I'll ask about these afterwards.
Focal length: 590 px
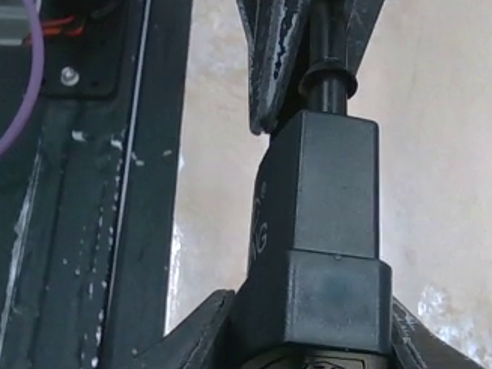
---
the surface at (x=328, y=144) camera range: 11.2 cm
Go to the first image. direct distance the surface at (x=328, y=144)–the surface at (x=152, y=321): 31.2 cm
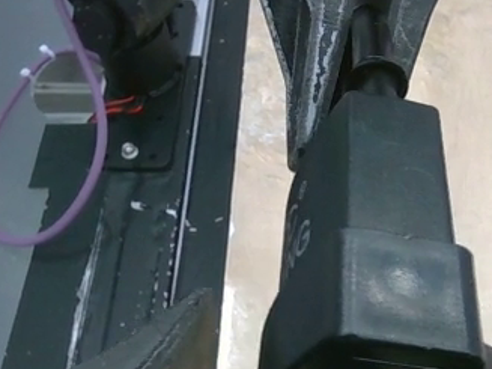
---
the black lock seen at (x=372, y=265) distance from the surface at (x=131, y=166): 44.0 cm
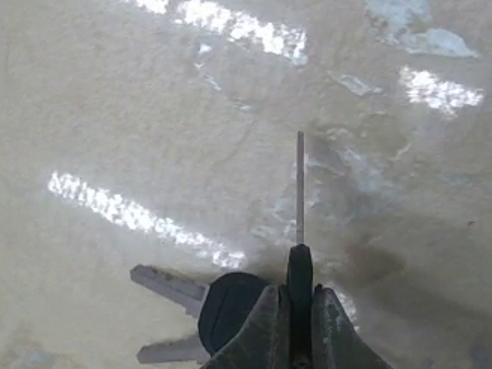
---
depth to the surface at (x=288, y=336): 10.7 cm
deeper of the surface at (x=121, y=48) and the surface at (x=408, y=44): the surface at (x=121, y=48)
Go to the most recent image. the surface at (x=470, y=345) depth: 16.0 cm
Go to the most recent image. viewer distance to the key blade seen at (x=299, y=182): 17.6 cm
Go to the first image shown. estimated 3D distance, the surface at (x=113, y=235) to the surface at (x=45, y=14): 20.1 cm
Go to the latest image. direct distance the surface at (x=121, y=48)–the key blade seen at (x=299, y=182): 7.3 cm
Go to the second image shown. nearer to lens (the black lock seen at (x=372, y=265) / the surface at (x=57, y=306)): the black lock seen at (x=372, y=265)
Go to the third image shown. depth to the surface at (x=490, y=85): 15.3 cm
